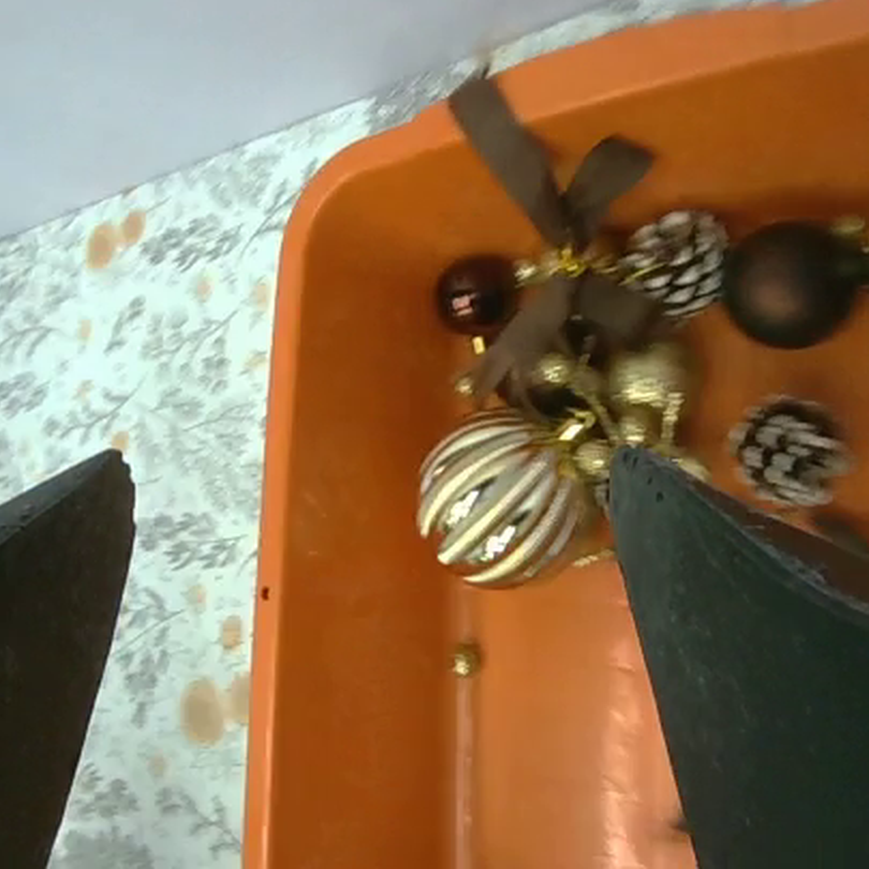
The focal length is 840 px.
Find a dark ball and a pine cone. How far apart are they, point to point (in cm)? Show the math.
Dark ball: pixel (790, 277), depth ≈ 29.1 cm
Pine cone: pixel (786, 445), depth ≈ 29.2 cm
Gap in the image plane ≈ 5.8 cm
Depth gap = 29.2 - 29.1 = 0.1 cm
Straight-line distance = sqrt(gap in the image plane^2 + depth gap^2) = sqrt(5.8^2 + 0.1^2) = 5.8 cm
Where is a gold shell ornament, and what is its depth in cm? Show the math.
Location: (509, 513)
Edge pixels: (457, 429), (542, 576)
Span in the image = sqrt((542 - 457)^2 + (576 - 429)^2) = 170 px
Physical span ≈ 6.6 cm
Depth = focal length * physical span / span in the image = 840 * 6.6 / 170 = 32.6 cm
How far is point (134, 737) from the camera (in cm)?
54.4
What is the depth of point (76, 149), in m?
0.572
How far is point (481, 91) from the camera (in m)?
0.304
